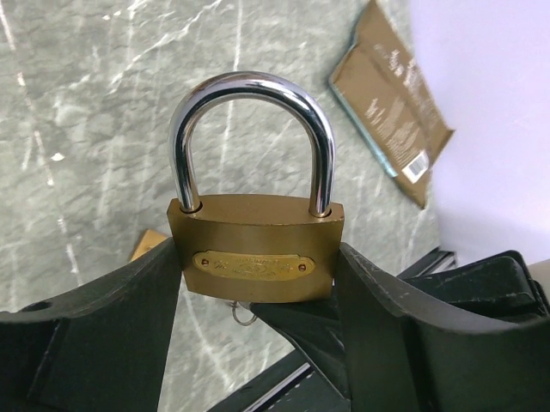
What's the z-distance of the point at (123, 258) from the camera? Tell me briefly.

Seen from the camera, the point at (123, 258) lies at a depth of 0.274 metres.

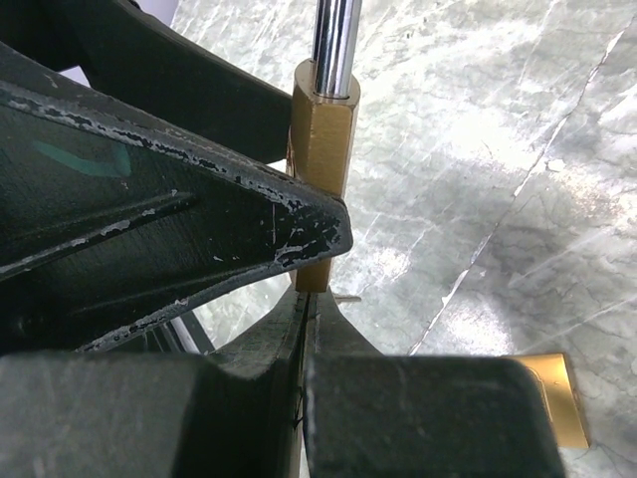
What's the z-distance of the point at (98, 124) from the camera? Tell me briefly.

Seen from the camera, the point at (98, 124) lies at a depth of 0.066 metres.

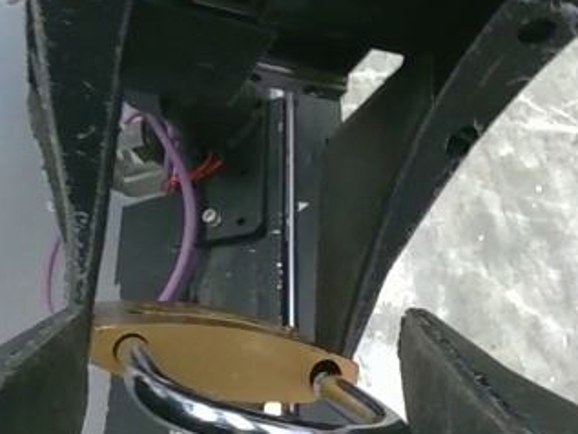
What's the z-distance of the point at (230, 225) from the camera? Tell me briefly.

Seen from the camera, the point at (230, 225) lies at a depth of 0.483 metres.

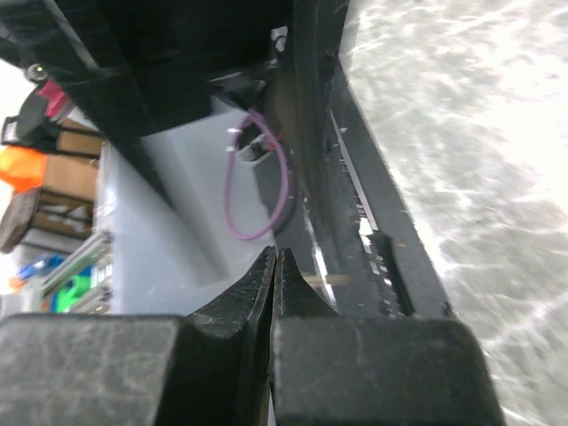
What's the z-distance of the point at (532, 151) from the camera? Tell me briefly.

Seen from the camera, the point at (532, 151) lies at a depth of 0.290 metres.

